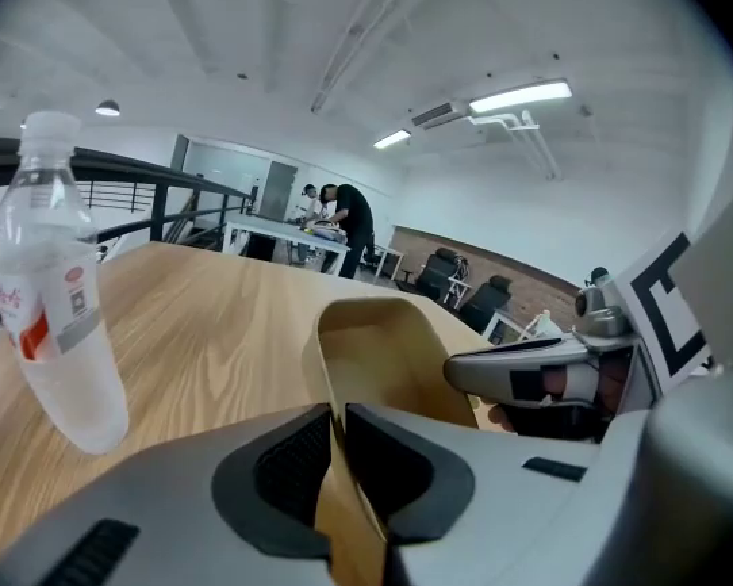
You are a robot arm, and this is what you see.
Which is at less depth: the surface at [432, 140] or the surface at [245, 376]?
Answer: surface at [245, 376]
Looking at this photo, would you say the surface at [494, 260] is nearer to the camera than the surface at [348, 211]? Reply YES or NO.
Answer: NO.
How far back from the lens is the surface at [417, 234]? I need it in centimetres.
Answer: 470
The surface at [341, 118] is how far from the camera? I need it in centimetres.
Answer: 379
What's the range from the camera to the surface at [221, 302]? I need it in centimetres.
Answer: 32
